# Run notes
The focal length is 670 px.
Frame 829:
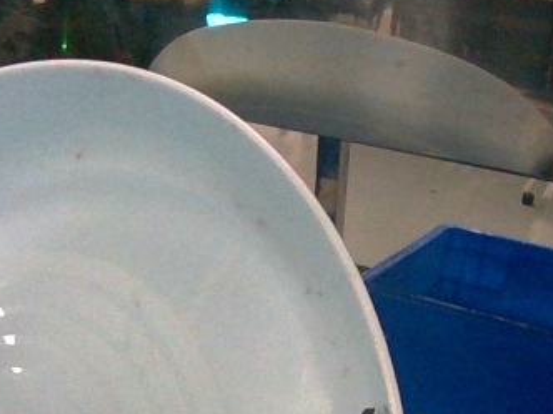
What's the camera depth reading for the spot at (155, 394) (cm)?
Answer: 12.6
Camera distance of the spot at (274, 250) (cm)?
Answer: 11.8
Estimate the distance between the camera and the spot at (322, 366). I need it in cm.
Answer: 10.6
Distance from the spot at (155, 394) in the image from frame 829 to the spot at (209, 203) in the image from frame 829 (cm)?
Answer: 3.8
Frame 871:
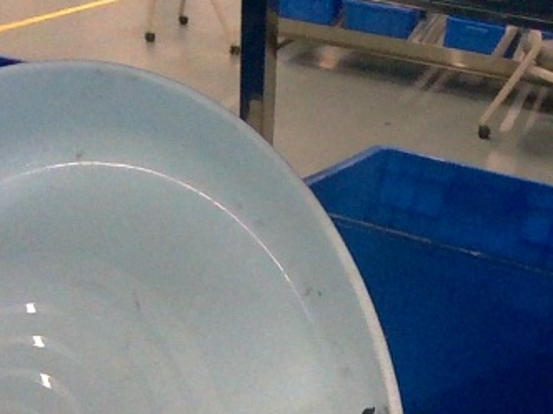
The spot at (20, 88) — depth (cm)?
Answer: 14.4
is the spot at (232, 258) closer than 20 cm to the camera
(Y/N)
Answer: Y
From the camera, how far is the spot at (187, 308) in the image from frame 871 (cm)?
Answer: 12.8
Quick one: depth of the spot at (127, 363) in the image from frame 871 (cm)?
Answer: 13.1
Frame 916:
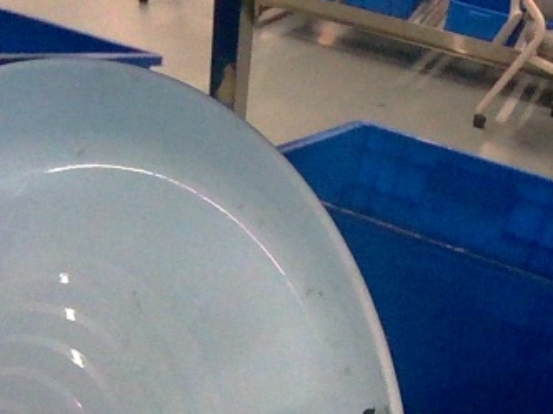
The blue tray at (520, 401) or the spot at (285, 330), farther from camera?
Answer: blue tray at (520, 401)
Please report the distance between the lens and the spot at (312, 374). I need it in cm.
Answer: 10.7
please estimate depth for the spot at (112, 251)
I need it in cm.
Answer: 13.8
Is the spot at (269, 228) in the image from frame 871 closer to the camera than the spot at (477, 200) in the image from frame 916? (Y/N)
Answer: Y
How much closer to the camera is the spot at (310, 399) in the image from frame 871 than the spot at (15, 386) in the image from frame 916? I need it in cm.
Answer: 2.9
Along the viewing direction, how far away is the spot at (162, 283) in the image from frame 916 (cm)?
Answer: 13.0
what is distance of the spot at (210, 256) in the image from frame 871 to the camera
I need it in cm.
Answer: 12.6
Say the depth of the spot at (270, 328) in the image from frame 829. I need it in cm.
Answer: 11.7
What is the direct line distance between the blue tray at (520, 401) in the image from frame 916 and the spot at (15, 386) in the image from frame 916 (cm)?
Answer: 35.3
